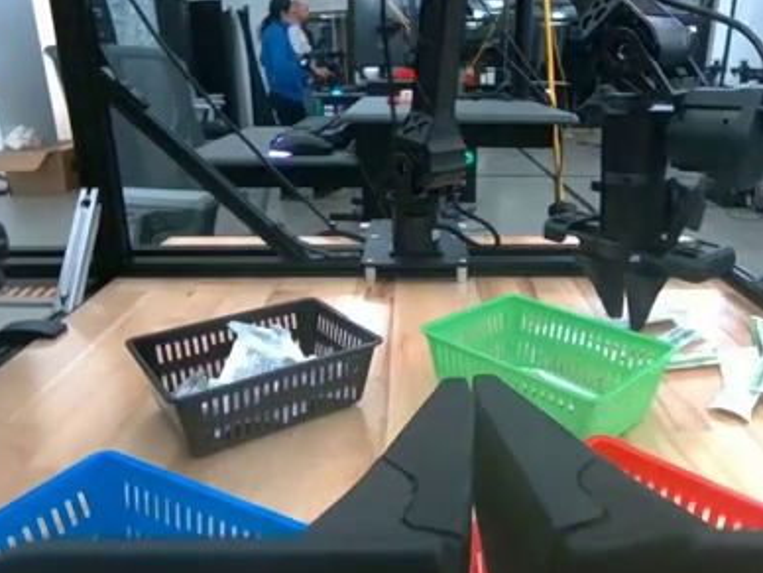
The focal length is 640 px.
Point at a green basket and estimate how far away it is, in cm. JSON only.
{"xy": [508, 337], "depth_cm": 54.2}
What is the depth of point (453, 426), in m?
0.08
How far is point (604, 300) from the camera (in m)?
0.62
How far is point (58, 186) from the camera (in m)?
3.89
